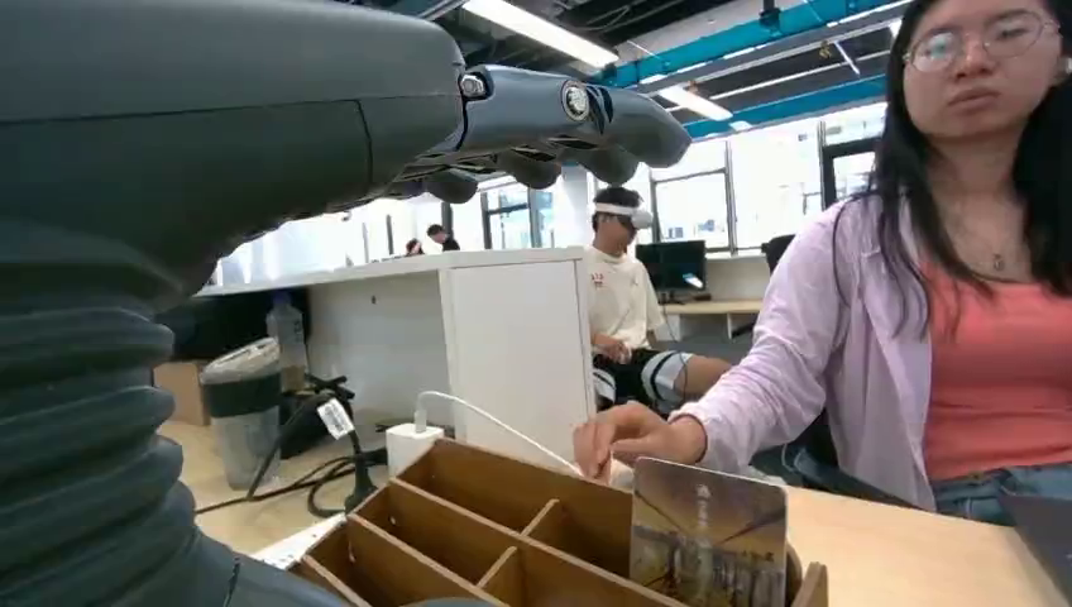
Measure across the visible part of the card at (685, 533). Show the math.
Actual size ≈ 5.3 cm
Edge pixels: (631, 530), (785, 539)
Size in the image = √((785 - 631)² + (539 - 530)²) = 154 px
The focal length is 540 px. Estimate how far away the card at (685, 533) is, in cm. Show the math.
Distance = focal length · actual size / size in the image = 540 · 5.3 / 154 = 18.6 cm
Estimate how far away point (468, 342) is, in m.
0.520
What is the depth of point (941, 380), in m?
0.587
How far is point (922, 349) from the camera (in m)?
0.583
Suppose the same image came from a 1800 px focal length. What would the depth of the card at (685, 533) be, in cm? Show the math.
Distance = focal length · actual size / size in the image = 1800 · 5.3 / 154 = 61.9 cm
